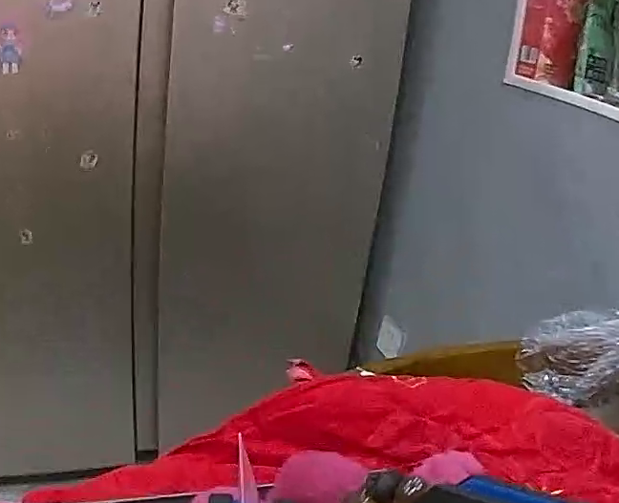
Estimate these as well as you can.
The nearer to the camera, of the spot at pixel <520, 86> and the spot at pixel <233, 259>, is the spot at pixel <520, 86>.
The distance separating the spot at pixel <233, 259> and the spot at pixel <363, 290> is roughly 0.336m.
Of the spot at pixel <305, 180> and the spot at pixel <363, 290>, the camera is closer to the spot at pixel <305, 180>.
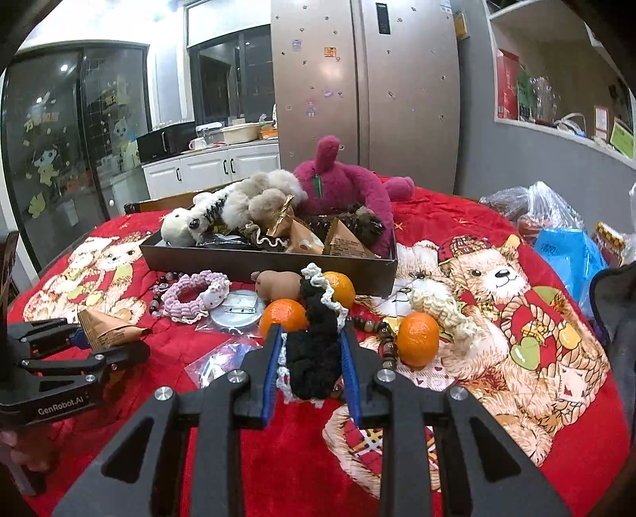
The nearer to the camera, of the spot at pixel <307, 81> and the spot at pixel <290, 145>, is the spot at pixel <307, 81>.
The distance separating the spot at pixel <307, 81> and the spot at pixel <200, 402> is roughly 1.211m.
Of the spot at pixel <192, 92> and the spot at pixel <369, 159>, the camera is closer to the spot at pixel <369, 159>.
